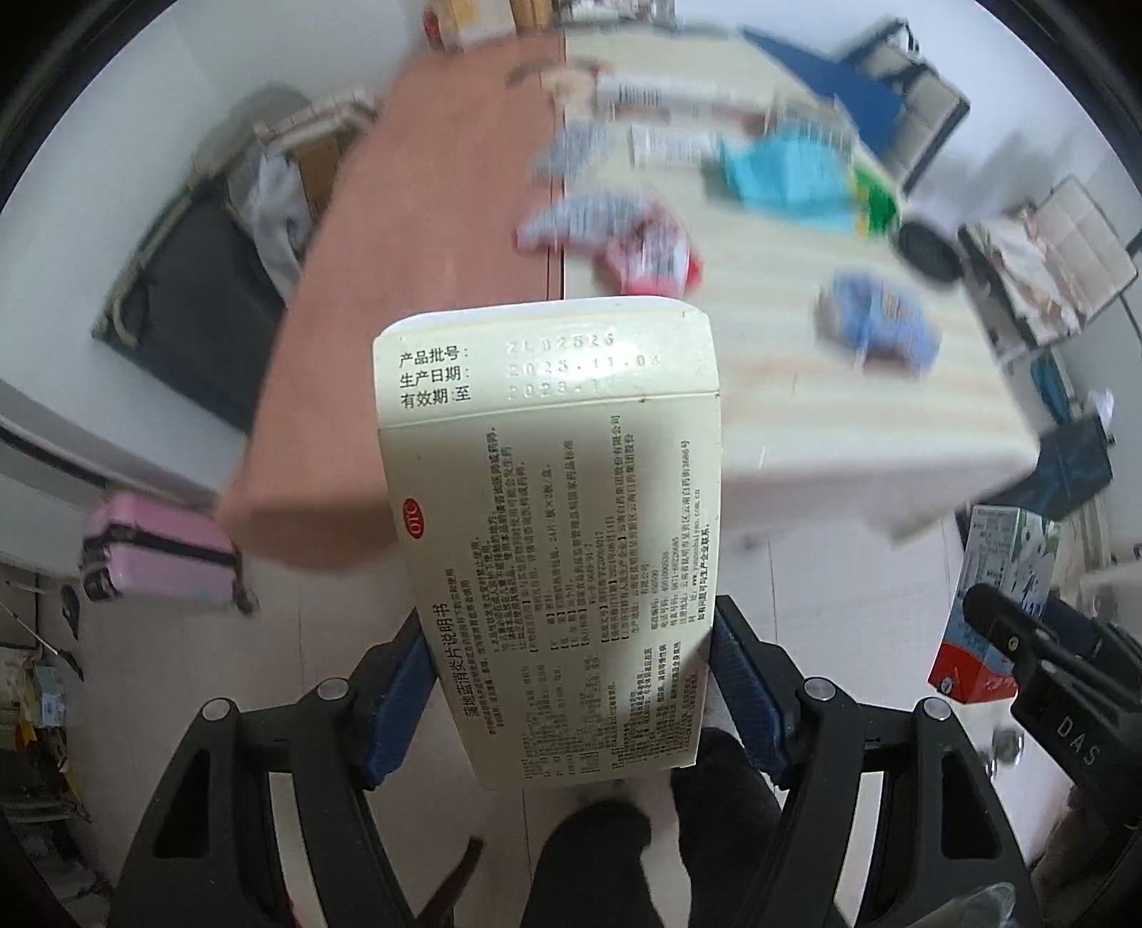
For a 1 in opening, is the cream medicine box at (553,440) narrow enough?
no
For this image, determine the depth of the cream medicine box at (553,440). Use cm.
About 8 cm.
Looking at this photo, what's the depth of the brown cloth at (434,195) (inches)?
I'd say 14 in.
